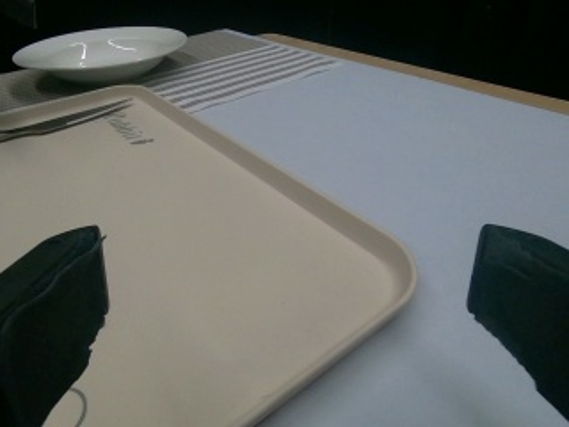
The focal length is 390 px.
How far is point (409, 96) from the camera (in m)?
0.393
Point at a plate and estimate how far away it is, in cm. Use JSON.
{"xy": [98, 48], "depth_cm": 53.3}
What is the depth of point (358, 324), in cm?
17.1
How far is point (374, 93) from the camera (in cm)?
40.2
